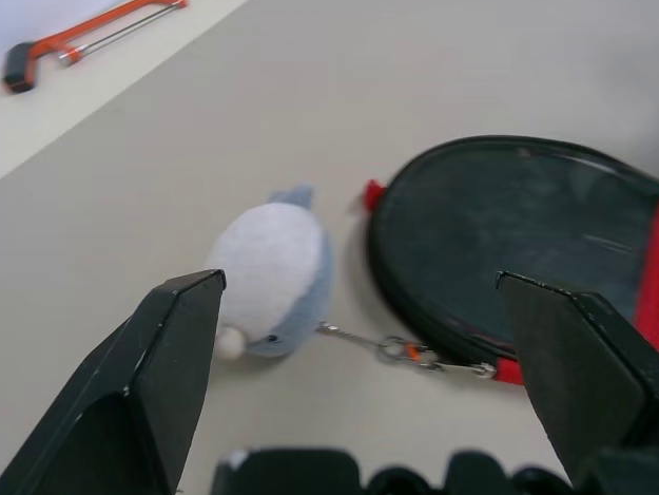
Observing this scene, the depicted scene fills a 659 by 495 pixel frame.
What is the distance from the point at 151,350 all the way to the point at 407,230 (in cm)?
21.1

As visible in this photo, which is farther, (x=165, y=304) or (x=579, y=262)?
(x=579, y=262)

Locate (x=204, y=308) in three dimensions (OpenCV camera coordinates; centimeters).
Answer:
(-2.7, 1.3, 8.8)

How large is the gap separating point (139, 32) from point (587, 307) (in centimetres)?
56.6

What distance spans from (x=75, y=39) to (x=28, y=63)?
2.62 inches

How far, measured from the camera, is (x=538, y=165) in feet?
0.93

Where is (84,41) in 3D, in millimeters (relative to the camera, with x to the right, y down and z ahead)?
(-294, -248, 490)

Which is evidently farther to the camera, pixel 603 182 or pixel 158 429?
pixel 603 182

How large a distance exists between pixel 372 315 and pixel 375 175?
11.2 centimetres

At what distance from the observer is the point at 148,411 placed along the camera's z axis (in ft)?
0.20

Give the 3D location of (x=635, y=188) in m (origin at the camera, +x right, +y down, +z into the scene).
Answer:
(0.200, -0.039, 0.267)

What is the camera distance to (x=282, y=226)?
0.656ft

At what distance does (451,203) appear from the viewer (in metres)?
0.27

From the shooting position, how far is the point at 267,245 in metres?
0.19

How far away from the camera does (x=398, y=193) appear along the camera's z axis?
0.28 metres

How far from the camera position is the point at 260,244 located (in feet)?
0.64

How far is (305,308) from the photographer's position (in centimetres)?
19.3

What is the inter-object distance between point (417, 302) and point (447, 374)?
1.59 inches

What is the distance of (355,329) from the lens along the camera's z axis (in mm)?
235

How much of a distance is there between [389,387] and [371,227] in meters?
0.10

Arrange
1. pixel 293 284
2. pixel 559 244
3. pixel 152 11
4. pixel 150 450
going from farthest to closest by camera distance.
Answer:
1. pixel 152 11
2. pixel 559 244
3. pixel 293 284
4. pixel 150 450

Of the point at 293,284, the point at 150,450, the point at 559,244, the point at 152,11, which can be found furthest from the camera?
the point at 152,11
